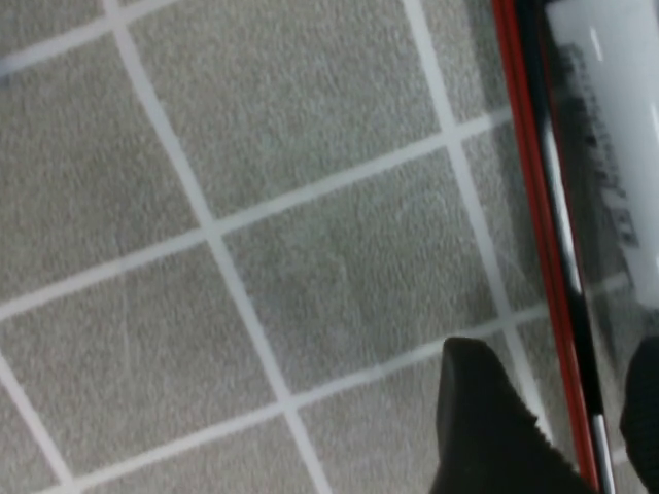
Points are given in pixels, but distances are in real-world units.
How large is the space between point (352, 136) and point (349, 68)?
12mm

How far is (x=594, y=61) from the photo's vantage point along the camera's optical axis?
101mm

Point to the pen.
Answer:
[532, 205]

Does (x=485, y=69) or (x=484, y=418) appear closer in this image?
(x=484, y=418)

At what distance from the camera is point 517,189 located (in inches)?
4.72

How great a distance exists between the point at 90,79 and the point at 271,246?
43 millimetres

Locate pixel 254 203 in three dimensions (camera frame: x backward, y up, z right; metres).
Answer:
(-0.117, 0.010, -0.013)

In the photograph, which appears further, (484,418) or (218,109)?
(218,109)

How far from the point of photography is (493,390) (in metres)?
0.094

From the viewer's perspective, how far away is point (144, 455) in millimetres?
129

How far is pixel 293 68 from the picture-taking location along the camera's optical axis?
11.2cm

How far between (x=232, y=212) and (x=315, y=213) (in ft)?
0.052

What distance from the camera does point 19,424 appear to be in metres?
0.126

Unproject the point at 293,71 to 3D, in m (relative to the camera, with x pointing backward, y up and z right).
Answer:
(-0.112, 0.033, -0.005)

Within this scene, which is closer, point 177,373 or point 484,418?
point 484,418

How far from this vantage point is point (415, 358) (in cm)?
12.7

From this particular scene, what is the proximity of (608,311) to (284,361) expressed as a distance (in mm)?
66

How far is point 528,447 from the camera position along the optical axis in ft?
0.258
